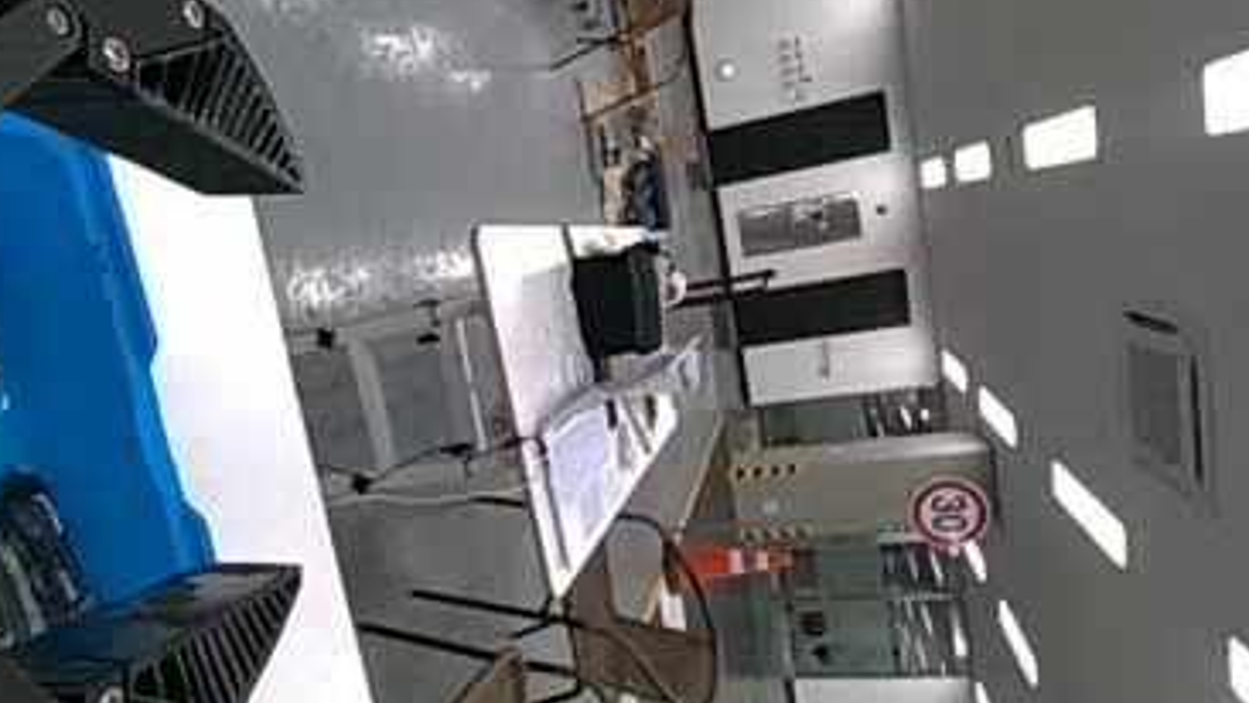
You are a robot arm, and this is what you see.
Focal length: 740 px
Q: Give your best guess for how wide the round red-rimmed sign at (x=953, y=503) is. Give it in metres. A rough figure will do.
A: 0.44 metres
